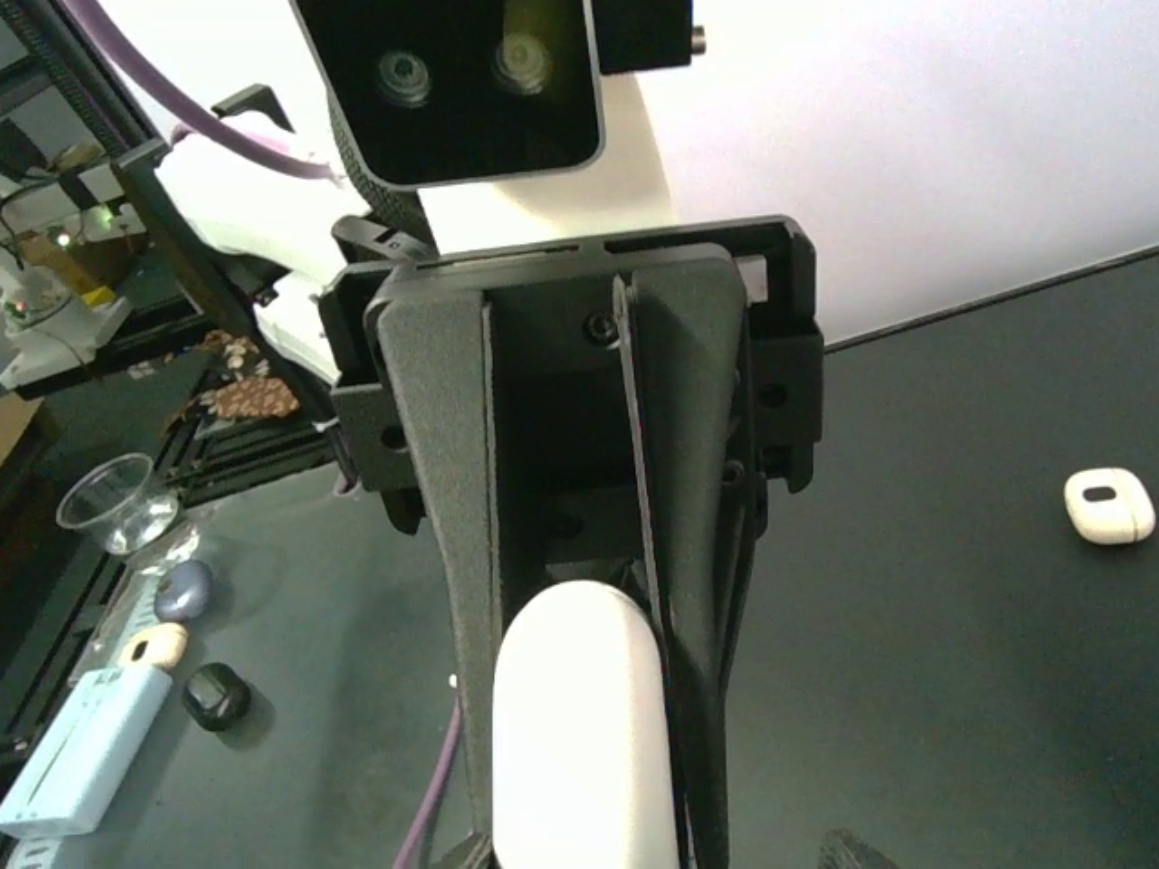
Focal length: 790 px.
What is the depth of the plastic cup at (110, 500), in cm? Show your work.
Physical size ~ 8.3 cm
Edges: (90, 471), (143, 547)
Apparent size = sqrt((143 - 90)**2 + (547 - 471)**2) = 93 px
Depth = focal length * physical size / apparent size = 790 * 8.3 / 93 = 70.5 cm
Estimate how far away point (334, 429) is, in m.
0.740
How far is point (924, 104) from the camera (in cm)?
62.6
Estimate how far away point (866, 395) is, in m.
0.644
